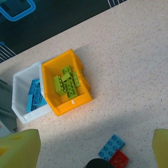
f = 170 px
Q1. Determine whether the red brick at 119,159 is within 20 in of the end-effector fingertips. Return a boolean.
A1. true

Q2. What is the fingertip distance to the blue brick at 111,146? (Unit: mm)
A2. 333

